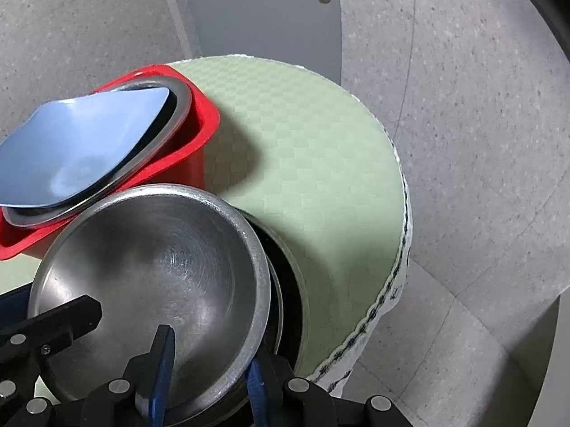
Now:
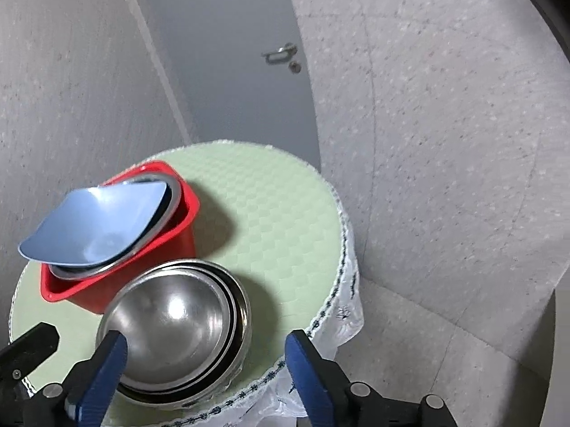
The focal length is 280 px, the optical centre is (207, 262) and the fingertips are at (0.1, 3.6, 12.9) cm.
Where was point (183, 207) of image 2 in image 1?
[193, 120]
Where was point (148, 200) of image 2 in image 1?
[141, 112]
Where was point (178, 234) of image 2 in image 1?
[185, 158]
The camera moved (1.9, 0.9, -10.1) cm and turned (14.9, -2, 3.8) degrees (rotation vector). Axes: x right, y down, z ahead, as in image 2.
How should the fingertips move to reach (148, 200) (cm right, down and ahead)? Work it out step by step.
Match in image 1: (141, 112)
Lens distortion: too large to triangulate
Depth ≈ 35.5 cm
Right of the camera ≈ -7.7 cm
Down from the camera ≈ -8.0 cm
From the fingertips = (right, down, depth) − fingertips = (-7.7, -8.0, 35.5) − (0.1, 3.6, 12.9) = (-7.8, -11.6, 22.6) cm
Would the fingertips close on that exact spot? no
